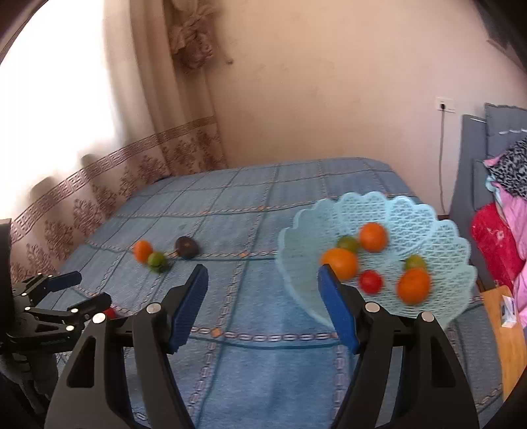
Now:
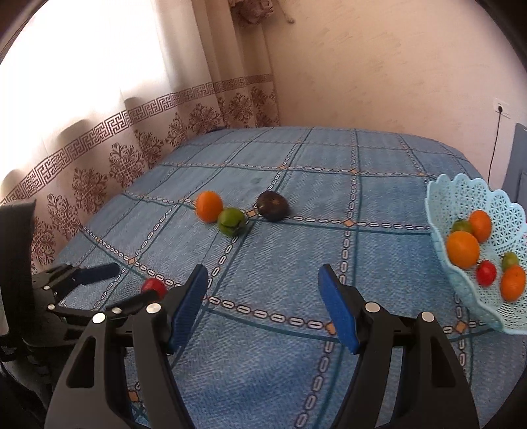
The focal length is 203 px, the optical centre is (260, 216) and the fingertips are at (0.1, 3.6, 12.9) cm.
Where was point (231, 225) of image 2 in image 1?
[156, 265]
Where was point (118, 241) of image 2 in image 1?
[83, 282]
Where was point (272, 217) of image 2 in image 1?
[185, 256]
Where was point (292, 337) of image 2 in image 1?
[190, 339]
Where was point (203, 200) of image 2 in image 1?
[138, 248]
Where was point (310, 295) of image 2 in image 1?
[204, 310]
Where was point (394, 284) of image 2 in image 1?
[270, 300]
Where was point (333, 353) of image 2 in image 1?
[216, 351]
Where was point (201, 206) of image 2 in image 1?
[137, 252]
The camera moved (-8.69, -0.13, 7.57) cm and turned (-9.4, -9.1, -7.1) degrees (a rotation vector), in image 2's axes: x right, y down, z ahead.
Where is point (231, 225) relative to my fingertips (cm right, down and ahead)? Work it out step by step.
Same point in image 1: (156, 265)
Lens distortion: too large to triangulate
Depth by eye ≈ 22.9 cm
Right of the camera = (x - centre x) · depth / focal length = (231 - 260) · 22.9 / 203 = -3.3 cm
Down from the camera = (y - centre y) · depth / focal length = (225 - 216) · 22.9 / 203 = 1.0 cm
From the fingertips = (right, down, depth) - fingertips = (-3.3, 1.0, 22.9) - (0.1, 3.6, 12.9) = (-3.4, -2.6, 10.0) cm
Between the fingers? no
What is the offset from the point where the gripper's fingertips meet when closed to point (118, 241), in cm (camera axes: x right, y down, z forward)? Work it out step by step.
Same point in image 1: (83, 282)
Lens distortion: too large to triangulate
Depth by eye ≈ 26.7 cm
Right of the camera ≈ -23.1 cm
Down from the camera ≈ 4.0 cm
From the fingertips = (right, down, depth) - fingertips = (-23.1, 4.0, 26.7) - (0.1, 3.6, 12.9) = (-23.2, 0.4, 13.8) cm
Between the fingers? no
